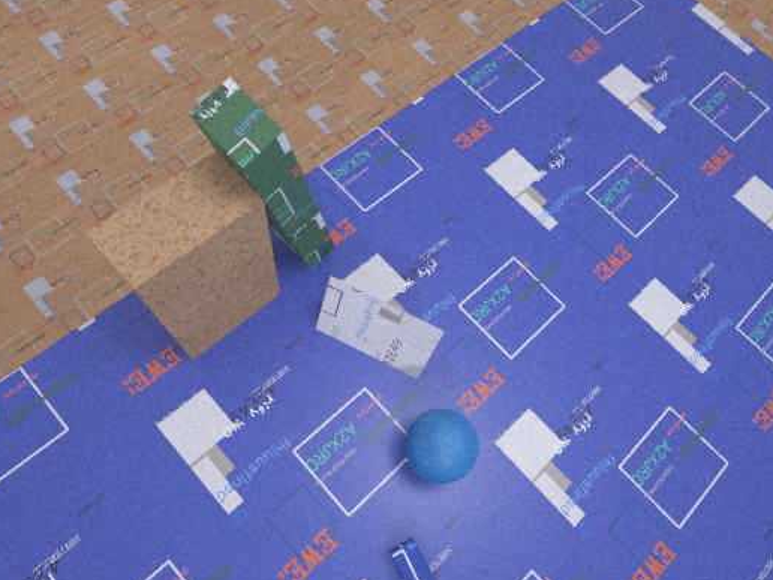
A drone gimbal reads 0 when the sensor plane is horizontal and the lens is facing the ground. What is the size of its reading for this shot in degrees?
25°
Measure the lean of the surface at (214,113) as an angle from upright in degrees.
76°
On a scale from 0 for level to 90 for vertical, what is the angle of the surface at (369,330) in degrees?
66°
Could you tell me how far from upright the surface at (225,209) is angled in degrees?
90°
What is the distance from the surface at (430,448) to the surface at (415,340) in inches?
3.8 inches
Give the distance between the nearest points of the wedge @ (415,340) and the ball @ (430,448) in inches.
1.7 inches
